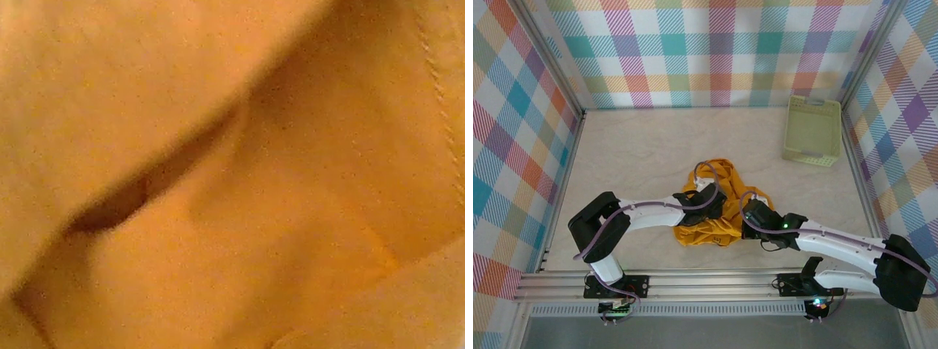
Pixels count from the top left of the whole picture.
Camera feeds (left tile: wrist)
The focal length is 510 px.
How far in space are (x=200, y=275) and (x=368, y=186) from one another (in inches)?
1.52

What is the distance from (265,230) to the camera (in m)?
0.102

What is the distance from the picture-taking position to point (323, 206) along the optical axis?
10.5 centimetres

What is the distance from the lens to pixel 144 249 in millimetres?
100

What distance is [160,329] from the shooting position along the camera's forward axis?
10.2cm

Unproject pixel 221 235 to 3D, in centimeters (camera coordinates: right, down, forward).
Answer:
(-0.2, 1.2, 10.0)

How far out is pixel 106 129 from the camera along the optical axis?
0.286ft

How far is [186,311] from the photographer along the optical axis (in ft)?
0.331

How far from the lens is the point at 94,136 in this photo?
0.285 ft

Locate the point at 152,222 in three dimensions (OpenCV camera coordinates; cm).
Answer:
(-1.5, 0.9, 9.9)

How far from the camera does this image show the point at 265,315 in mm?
102

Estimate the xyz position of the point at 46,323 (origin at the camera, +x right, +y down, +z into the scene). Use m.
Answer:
(-0.040, 0.032, 0.110)

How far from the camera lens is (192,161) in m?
0.101
